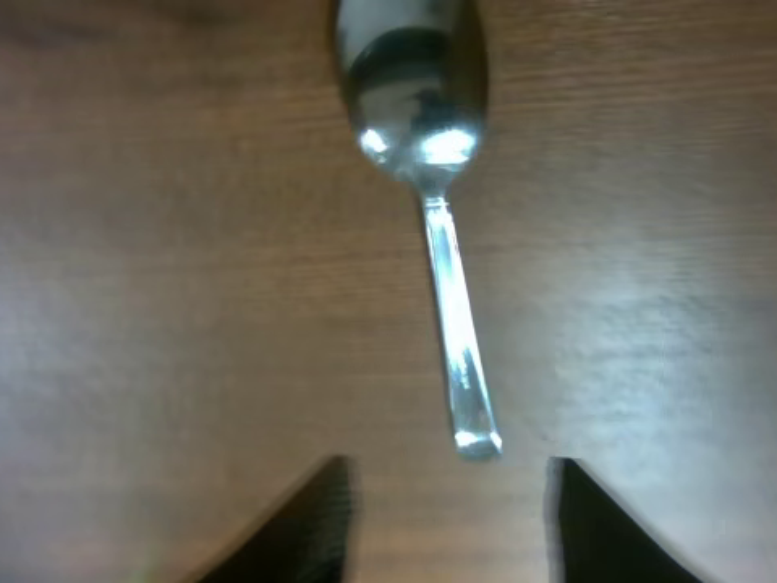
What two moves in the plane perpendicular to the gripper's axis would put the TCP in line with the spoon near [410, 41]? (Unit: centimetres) 1.0 left, 7.3 up
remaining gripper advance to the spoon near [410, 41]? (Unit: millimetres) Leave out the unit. 86
